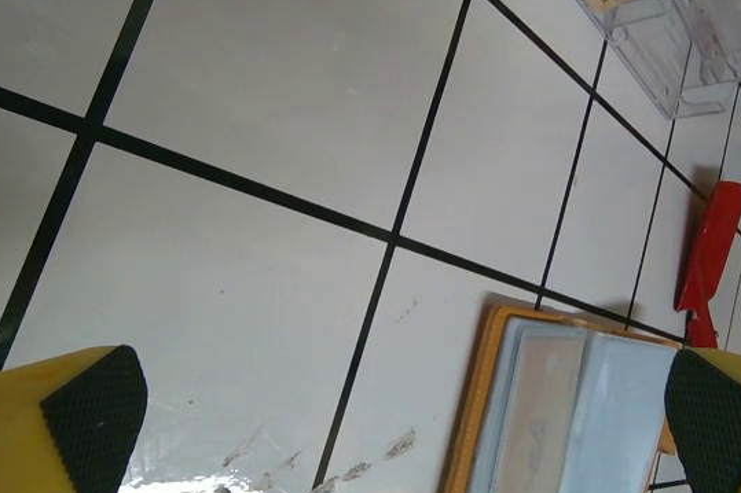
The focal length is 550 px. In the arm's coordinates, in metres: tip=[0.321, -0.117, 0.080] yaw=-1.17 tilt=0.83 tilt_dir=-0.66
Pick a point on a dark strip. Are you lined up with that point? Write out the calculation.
Dark strip: pixel (68, 181)
Where the gripper would land if lowered straight down: (218, 285)
Error right in the picture ≈ -0.034 m
Error up in the picture ≈ 0.031 m
Picture right, in the arm's axes = (cos(yaw), sin(yaw)) = (cos(-1.17), sin(-1.17)) = (0.390, -0.921)
Picture up, in the arm's axes = (-sin(yaw), cos(yaw)) = (0.921, 0.390)
Move = error right · picture right + error up · picture up = -0.034 · (0.390, -0.921) + 0.031 · (0.921, 0.390) = (0.015, 0.043) m
New position = tip + move = (0.321, -0.117) + (0.015, 0.043) = (0.336, -0.074) m
Distance to move = √(0.015² + 0.043²) = 0.046 m
Lined up (within 0.02 m)? 0.046 ≥ 0.02, so no
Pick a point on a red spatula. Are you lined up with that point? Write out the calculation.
Red spatula: pixel (710, 250)
Where the gripper would land if lowered straight down: (218, 285)
Error right in the picture ≈ 0.341 m
Error up in the picture ≈ -0.044 m, ignoring height (the point only appears above the landing spot because of the viewpoint)
Picture right, in the arm's axes = (cos(yaw), sin(yaw)) = (cos(-1.17), sin(-1.17)) = (0.390, -0.921)
Picture up, in the arm's axes = (-sin(yaw), cos(yaw)) = (0.921, 0.390)
Move = error right · picture right + error up · picture up = 0.341 · (0.390, -0.921) + (-0.044) · (0.921, 0.390) = (0.092, -0.331) m
New position = tip + move = (0.321, -0.117) + (0.092, -0.331) = (0.413, -0.448) m
Distance to move = √(0.092² + (-0.331)²) = 0.344 m
Lined up (within 0.02 m)? 0.344 ≥ 0.02, so no
